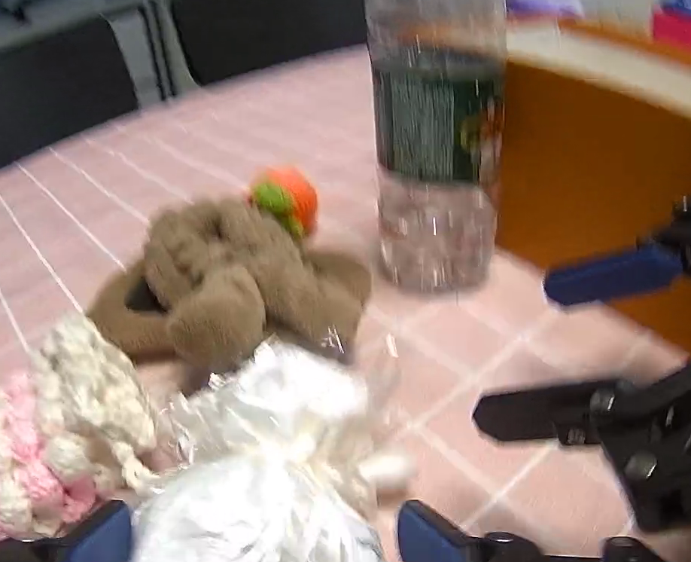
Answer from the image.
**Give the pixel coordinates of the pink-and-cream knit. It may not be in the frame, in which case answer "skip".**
<51, 432>

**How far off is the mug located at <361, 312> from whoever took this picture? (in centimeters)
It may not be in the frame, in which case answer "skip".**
skip

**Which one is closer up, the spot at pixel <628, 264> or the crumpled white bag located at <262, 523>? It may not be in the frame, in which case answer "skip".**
The crumpled white bag located at <262, 523>

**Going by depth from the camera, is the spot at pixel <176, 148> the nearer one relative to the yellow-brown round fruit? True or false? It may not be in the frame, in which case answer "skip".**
skip

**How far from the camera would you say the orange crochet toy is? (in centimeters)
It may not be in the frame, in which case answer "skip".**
30.6 cm

